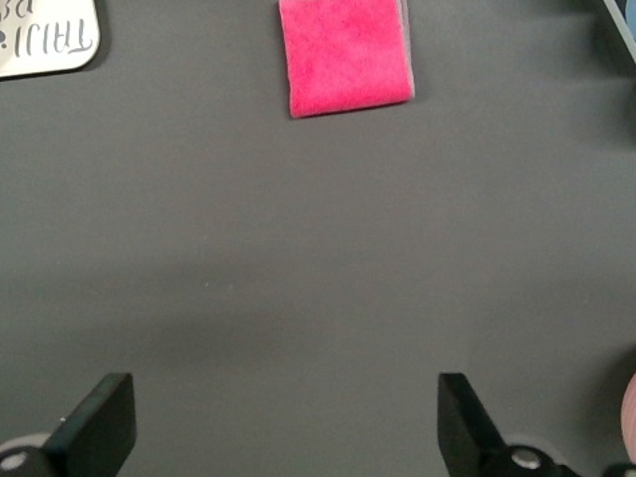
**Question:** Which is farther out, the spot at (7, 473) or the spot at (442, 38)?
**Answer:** the spot at (442, 38)

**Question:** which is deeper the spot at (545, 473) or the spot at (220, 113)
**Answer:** the spot at (220, 113)

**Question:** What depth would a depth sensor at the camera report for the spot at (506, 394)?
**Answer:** 593 millimetres

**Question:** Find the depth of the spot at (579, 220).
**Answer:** 543 millimetres

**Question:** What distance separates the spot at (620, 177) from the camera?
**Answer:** 531 millimetres

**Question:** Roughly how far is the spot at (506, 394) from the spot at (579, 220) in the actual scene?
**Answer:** 209 millimetres

